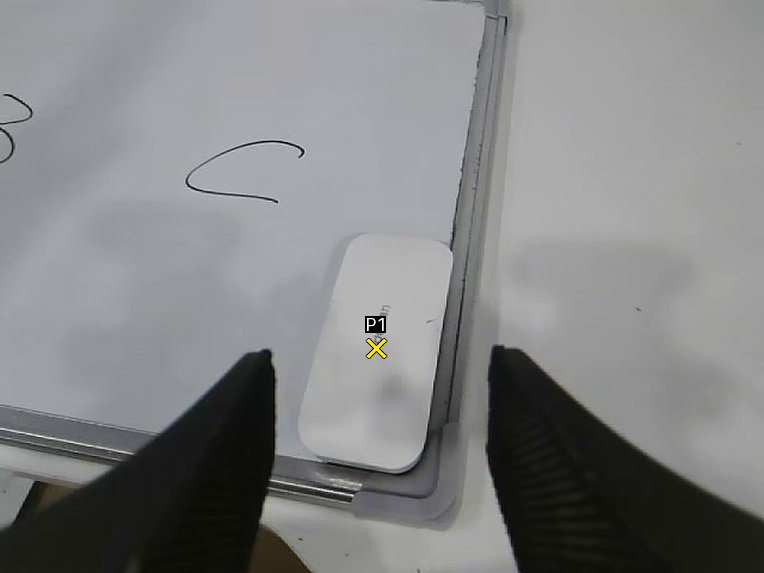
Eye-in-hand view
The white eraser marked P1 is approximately 6.0cm in width.
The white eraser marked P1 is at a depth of 29.3cm.
